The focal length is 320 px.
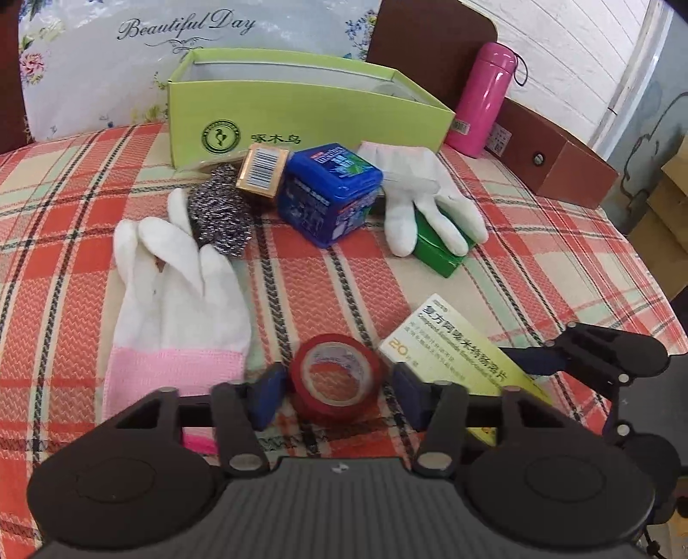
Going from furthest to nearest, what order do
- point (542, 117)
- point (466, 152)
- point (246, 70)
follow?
point (542, 117), point (466, 152), point (246, 70)

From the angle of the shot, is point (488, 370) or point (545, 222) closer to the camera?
point (488, 370)

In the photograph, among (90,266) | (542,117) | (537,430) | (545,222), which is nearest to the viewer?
(537,430)

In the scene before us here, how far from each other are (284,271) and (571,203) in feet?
1.88

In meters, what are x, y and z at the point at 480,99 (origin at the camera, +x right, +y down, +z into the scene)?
(0.210, -0.286, 0.381)

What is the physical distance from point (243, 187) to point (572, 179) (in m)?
0.53

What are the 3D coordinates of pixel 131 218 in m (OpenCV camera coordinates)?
(-0.164, -0.057, 0.209)

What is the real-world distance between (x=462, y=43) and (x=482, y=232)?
1.146 ft

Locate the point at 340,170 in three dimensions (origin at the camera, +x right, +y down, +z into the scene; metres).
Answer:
(0.001, -0.081, 0.206)

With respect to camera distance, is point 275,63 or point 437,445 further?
point 275,63

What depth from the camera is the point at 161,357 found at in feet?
0.49

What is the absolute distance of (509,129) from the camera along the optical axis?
0.44 metres

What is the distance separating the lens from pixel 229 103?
8.73 inches

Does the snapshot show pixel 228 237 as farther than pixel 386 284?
No

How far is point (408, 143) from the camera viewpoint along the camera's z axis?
304 millimetres

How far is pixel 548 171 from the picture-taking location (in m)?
0.39

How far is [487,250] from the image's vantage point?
298 mm

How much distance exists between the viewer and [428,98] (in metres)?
0.31

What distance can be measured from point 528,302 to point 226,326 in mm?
261

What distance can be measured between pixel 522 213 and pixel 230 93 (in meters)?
0.38

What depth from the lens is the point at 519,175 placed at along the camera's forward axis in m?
0.45

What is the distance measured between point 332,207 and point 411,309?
0.09 meters

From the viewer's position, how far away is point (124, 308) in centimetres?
14.1
